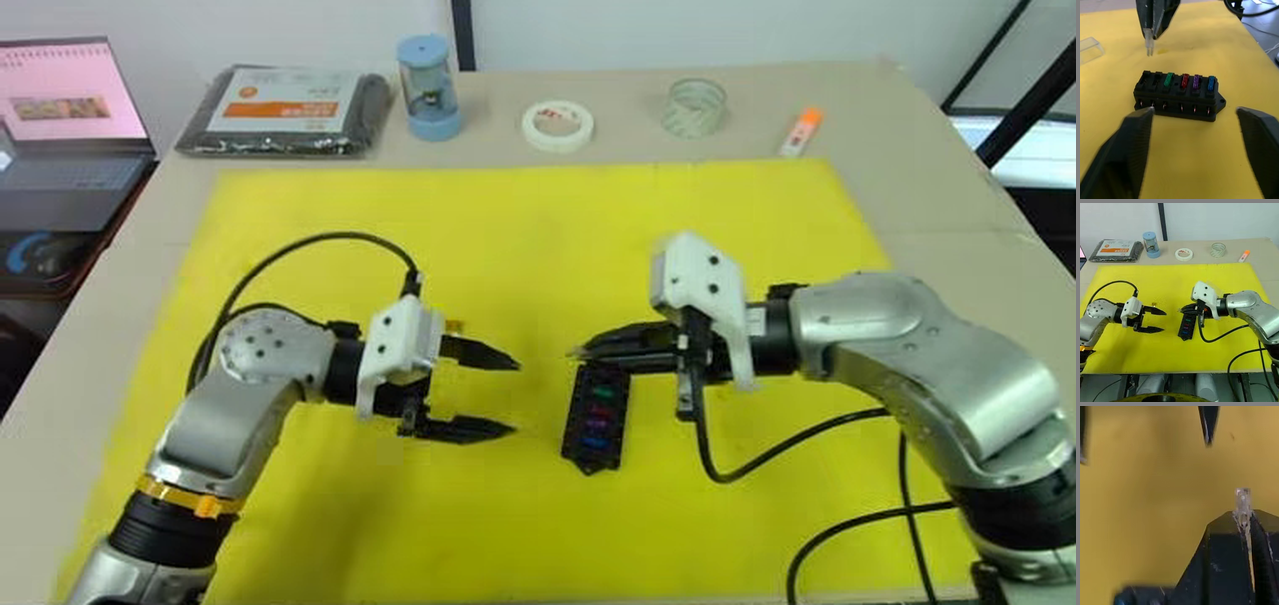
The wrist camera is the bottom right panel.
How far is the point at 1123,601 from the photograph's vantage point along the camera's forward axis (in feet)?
0.530

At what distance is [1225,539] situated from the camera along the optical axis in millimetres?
75

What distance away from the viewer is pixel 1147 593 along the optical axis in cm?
16.6

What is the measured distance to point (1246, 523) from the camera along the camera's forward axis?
0.087m

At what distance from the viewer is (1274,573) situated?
0.222 ft

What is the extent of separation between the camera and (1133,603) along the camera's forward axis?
16.2 centimetres

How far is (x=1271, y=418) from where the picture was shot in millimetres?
240
